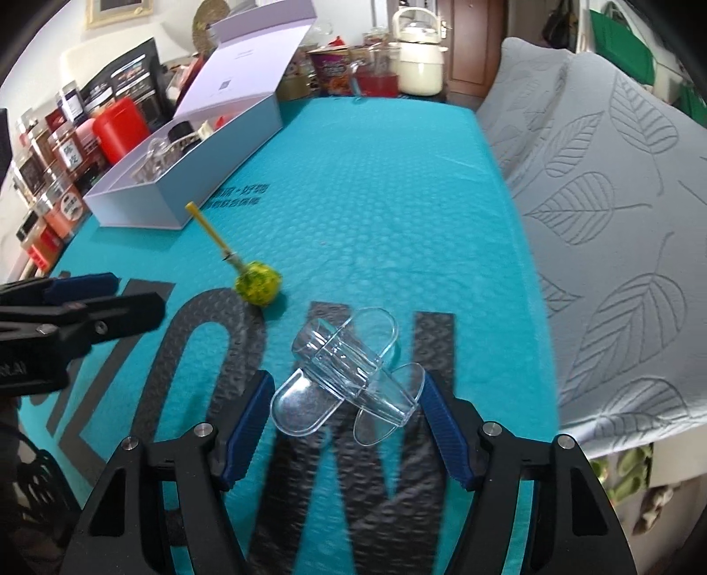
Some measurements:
[request] what is distance of the box at [185, 177] to the camera
I need it in centimetres. No need to be exact.
[reply] about 20 cm
[request] what is distance of the mat at [376, 177] to the camera
I need it in centimetres. No need to be exact.
[reply] about 23 cm
[request] what is distance of the clip at [344, 376] to the camera
I need it in centimetres. No need to be exact.
[reply] about 10 cm
[request] what is distance of the spot at pixel [435, 250] to the camera
I need it in centimetres. No need to be exact.
[reply] about 17 cm
